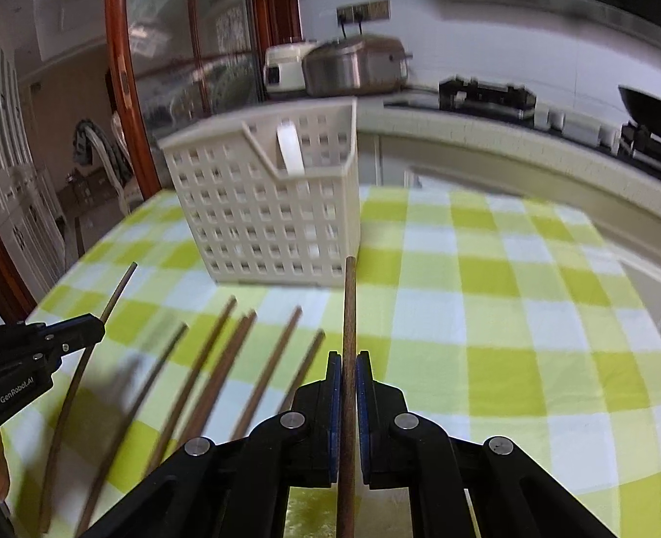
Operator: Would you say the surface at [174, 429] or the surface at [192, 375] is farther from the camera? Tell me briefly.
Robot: The more distant is the surface at [192, 375].
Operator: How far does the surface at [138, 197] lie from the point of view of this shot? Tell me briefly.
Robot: About 1869 mm from the camera.
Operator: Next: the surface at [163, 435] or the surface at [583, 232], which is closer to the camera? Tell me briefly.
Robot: The surface at [163, 435] sits closer.
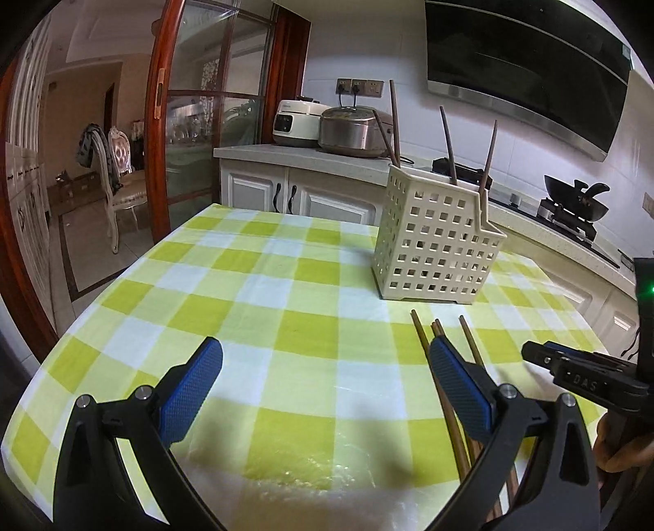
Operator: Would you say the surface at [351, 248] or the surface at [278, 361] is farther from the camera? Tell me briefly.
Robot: The more distant is the surface at [351, 248].
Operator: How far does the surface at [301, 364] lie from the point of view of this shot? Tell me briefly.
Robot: About 204 mm from the camera.
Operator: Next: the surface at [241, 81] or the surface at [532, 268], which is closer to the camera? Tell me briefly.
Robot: The surface at [532, 268] sits closer.
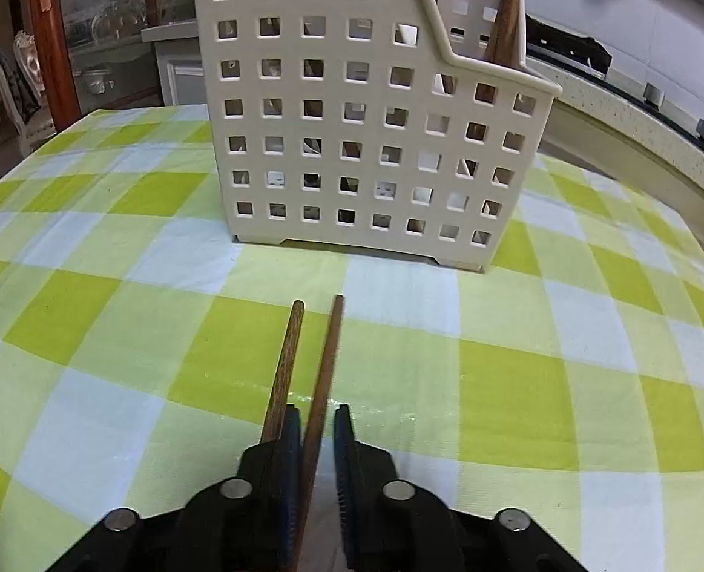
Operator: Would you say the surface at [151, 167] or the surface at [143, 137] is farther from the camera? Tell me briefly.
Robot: The more distant is the surface at [143, 137].
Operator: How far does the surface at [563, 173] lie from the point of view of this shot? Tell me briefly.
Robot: About 330 mm from the camera.
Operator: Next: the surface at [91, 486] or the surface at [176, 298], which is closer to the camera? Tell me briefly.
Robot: The surface at [91, 486] sits closer.
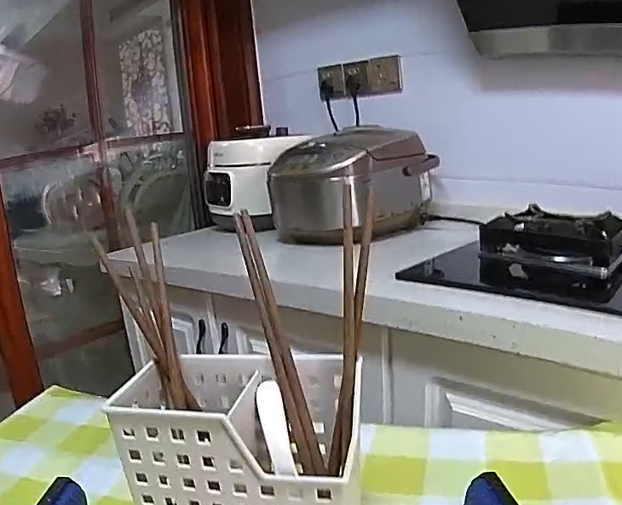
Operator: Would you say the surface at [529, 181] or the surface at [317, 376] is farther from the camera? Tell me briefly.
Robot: The more distant is the surface at [529, 181].
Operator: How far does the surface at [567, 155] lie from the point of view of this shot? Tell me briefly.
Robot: About 1006 mm from the camera.
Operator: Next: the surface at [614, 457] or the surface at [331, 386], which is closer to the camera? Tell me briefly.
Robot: The surface at [331, 386] sits closer.
